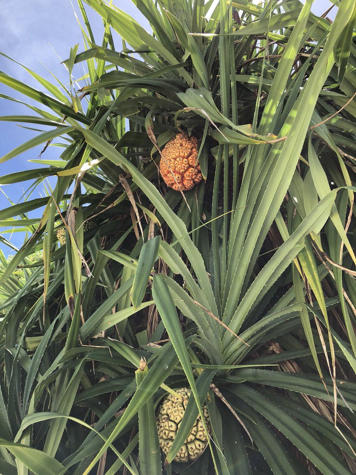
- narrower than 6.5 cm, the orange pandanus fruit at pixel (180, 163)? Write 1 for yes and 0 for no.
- 0
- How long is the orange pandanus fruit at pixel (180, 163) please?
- about 19.0 cm
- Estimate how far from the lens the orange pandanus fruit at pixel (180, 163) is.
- about 129.4 cm
